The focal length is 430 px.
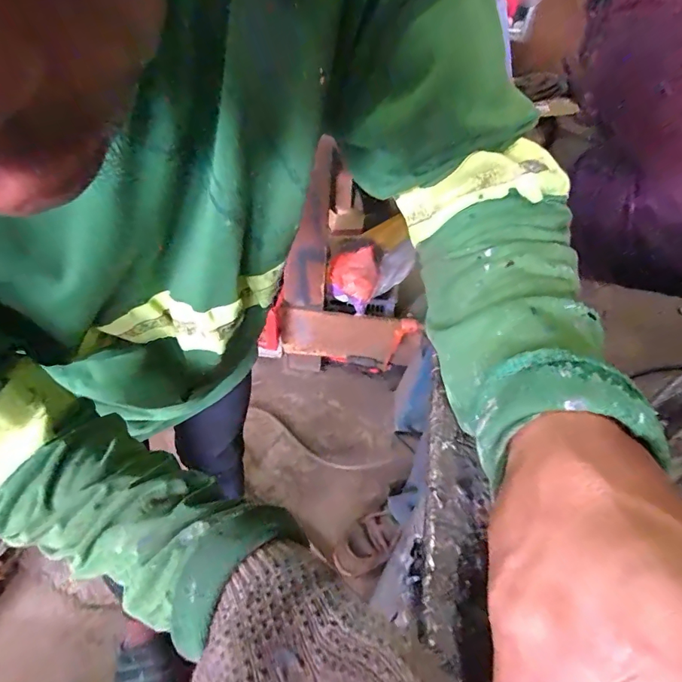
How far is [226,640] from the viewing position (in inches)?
6.52

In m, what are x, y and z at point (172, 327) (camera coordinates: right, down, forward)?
(-0.144, -0.012, 0.364)

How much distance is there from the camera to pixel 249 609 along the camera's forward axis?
17.2cm

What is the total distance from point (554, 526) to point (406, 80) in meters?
0.218

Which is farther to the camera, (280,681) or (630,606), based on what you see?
(280,681)

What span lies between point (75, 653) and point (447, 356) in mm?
1048

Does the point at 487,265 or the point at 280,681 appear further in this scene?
the point at 487,265

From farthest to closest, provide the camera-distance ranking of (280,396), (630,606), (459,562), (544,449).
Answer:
(280,396) > (459,562) > (544,449) > (630,606)

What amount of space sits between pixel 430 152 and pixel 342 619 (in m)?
0.240

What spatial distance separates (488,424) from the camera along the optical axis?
170 millimetres

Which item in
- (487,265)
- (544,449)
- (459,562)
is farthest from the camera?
(487,265)

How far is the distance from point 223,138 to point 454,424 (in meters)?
0.203

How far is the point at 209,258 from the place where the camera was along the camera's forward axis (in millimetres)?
288

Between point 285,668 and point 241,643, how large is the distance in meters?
0.020

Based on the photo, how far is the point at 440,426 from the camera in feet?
0.775

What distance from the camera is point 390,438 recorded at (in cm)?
128.8

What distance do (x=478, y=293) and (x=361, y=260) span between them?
3.290 ft

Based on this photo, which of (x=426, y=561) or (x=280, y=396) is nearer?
(x=426, y=561)

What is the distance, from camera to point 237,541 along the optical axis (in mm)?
209

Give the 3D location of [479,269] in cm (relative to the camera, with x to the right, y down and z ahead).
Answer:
(7.4, -3.9, 22.9)

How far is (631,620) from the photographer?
0.346 ft

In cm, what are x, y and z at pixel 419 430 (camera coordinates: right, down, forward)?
(23.6, 27.0, 127.7)

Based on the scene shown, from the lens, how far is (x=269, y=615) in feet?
0.549
